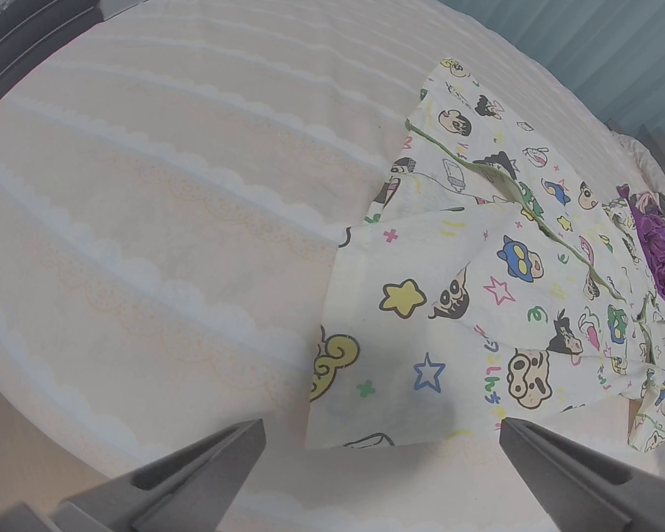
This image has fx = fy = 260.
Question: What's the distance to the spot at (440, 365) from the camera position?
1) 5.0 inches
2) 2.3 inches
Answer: 1)

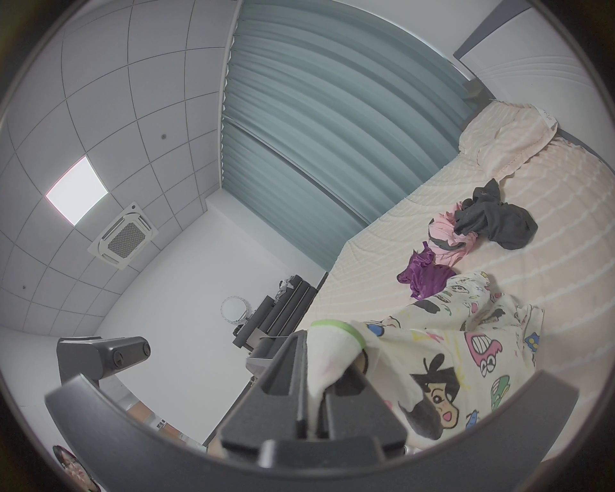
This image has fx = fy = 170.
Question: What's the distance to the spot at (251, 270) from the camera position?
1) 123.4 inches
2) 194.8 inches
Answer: 1)

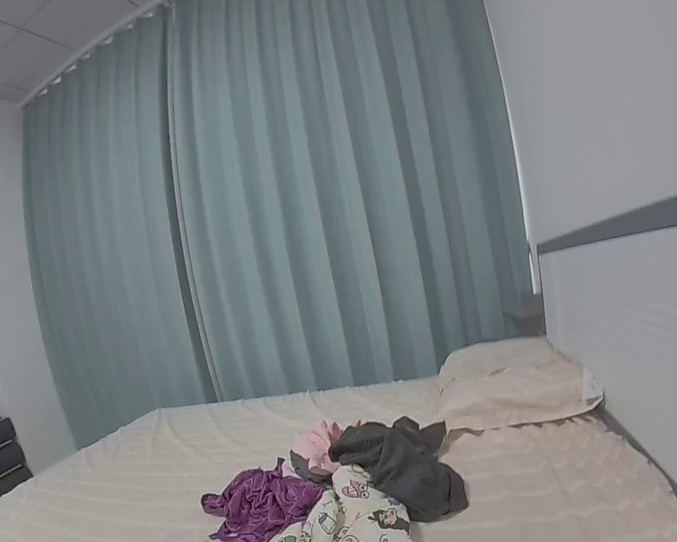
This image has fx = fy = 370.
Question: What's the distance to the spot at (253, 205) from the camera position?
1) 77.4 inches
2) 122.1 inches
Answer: 1)

